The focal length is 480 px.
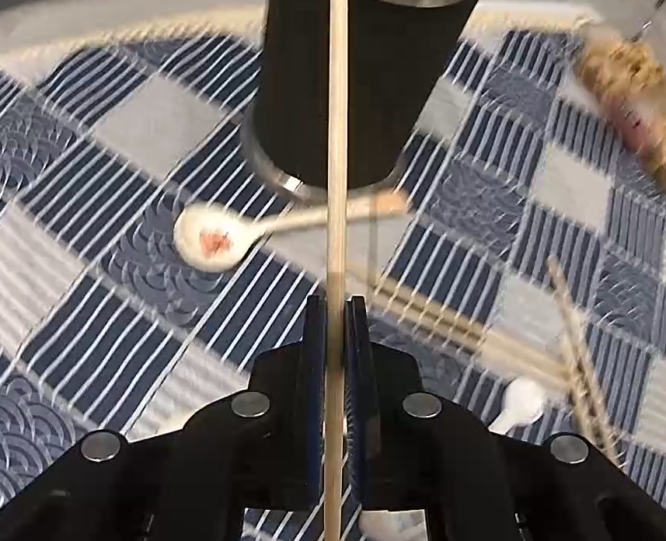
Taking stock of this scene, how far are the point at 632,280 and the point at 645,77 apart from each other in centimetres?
23.2

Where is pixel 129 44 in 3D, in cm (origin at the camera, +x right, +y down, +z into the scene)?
(-16.1, -17.2, 32.0)

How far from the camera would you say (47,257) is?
0.24 metres

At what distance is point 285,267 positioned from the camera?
0.893 ft

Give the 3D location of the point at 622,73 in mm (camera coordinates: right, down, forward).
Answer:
(290, -183, 383)

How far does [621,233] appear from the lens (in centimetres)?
33.7

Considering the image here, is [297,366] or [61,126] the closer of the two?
[297,366]

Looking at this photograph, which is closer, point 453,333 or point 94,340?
point 94,340

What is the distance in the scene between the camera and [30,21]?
1.040ft

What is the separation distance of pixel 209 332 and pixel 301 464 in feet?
0.62

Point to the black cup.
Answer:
(354, 77)

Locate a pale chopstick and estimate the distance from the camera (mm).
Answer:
[337,123], 122 mm

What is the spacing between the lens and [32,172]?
26.1 cm

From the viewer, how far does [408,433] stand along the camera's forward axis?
0.07 meters

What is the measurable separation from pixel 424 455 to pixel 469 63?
0.40m

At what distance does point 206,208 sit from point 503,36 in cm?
34.9

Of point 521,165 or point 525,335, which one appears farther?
point 521,165

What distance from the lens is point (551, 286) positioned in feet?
0.99

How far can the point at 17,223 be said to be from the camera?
246 mm
